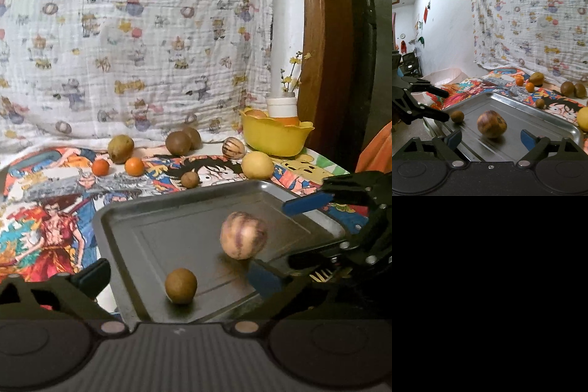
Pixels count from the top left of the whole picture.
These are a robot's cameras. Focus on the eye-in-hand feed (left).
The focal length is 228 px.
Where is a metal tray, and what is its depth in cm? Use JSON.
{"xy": [165, 226], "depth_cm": 28.2}
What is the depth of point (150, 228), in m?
0.275
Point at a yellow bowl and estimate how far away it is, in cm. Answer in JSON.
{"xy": [275, 137], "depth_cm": 50.3}
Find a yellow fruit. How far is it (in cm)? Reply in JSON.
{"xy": [257, 164], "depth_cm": 39.9}
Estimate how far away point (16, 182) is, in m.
0.333
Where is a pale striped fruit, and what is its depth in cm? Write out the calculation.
Position in the image: (242, 235)
Edge pixels: (237, 259), (249, 213)
Size in the image = √((249 - 237)² + (259 - 213)²) = 48 px
Physical size ≈ 4.6 cm
Distance from the camera = focal length · physical size / size in the image = 228 · 4.6 / 48 = 21.8 cm
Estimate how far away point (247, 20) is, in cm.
45.8
